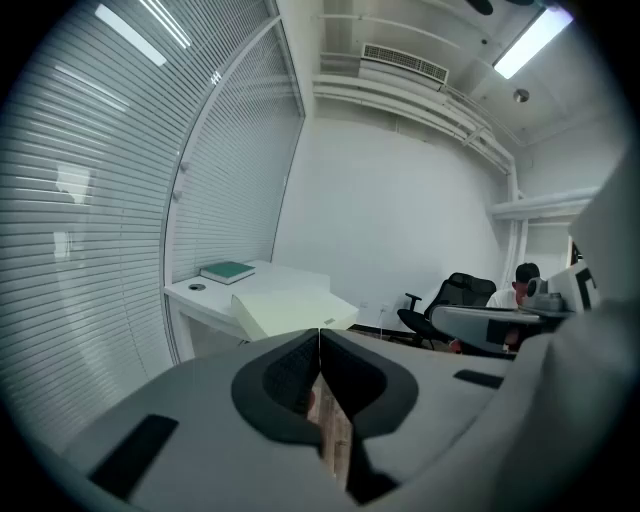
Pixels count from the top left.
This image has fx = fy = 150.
Along the viewing direction, how far away is the point at column 243, row 255? (in centimeters) Just the number. Answer: 98.1
Seen from the camera, which is farther off, the point at column 258, row 259 or the point at column 330, row 123? Answer: point at column 330, row 123
Identify the one closer to the camera: the point at column 247, row 178 or the point at column 270, row 267. Answer: point at column 247, row 178
camera to the point at column 255, row 205 distance pls
(in centimeters) Just the number. Answer: 100.1
What is the depth value of the point at column 342, row 184? (in centimeters) Just the number. Answer: 151.0
Can you measure the point at column 270, row 267 to the point at column 247, row 178? (in centimeters) Just the number. Answer: 60.4
